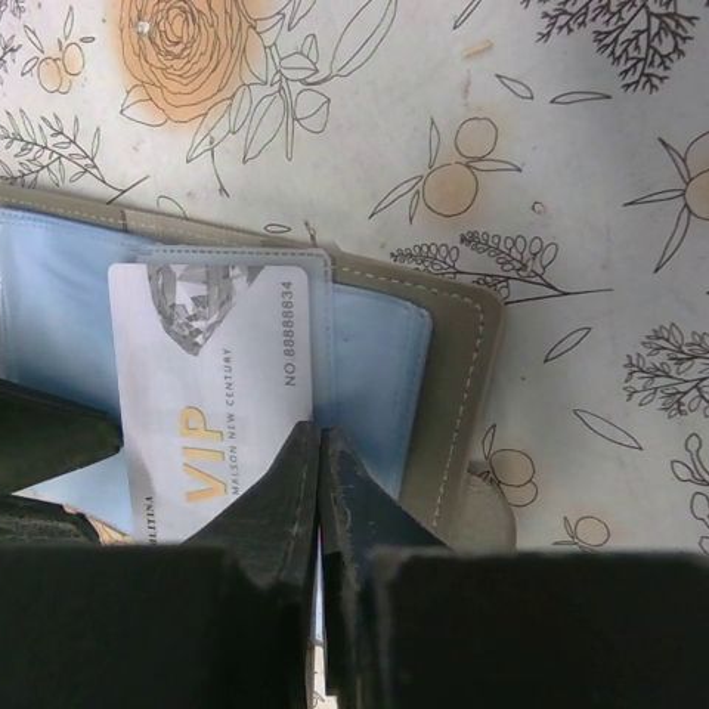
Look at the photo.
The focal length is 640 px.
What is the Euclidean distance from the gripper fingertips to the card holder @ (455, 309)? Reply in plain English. Right now, the card holder @ (455, 309) is 1.7 inches from the gripper tips.
